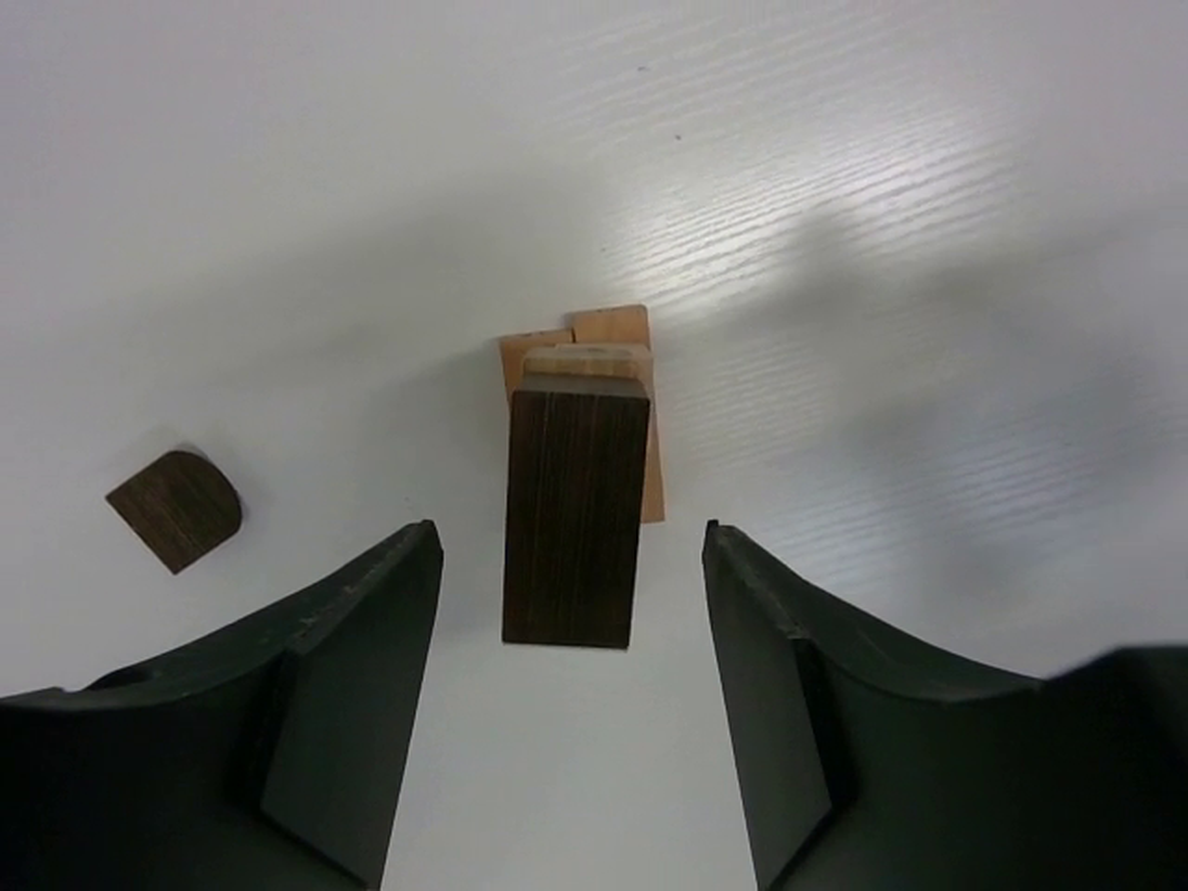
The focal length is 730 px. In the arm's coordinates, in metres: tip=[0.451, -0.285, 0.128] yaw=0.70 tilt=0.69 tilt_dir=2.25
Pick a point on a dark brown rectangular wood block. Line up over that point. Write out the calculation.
Dark brown rectangular wood block: pixel (580, 427)
Spot straight below the gripper: (569, 520)
Offset right in the picture ≈ 0.002 m
Offset up in the picture ≈ 0.021 m
Picture right, in the arm's axes = (cos(yaw), sin(yaw)) = (cos(0.70), sin(0.70)) = (0.765, 0.644)
Picture up, in the arm's axes = (-sin(yaw), cos(yaw)) = (-0.644, 0.765)
Move = offset right × picture right + offset up × picture up = 0.002 × (0.765, 0.644) + 0.021 × (-0.644, 0.765) = (-0.012, 0.017) m
Goal = tip + move = (0.451, -0.285) + (-0.012, 0.017) = (0.439, -0.268) m
Length of the move = √((-0.012)² + 0.017²) = 0.021 m
Already lined up (within 0.02 m)? 0.021 ≥ 0.02, so no
